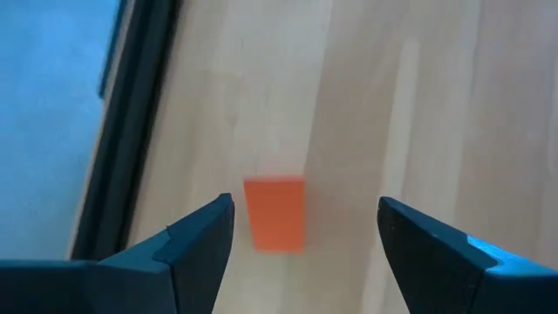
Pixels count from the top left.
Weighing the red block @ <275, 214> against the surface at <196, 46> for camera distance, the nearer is the red block @ <275, 214>.
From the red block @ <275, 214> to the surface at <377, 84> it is 0.106 metres.
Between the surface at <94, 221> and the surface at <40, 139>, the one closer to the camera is the surface at <94, 221>.
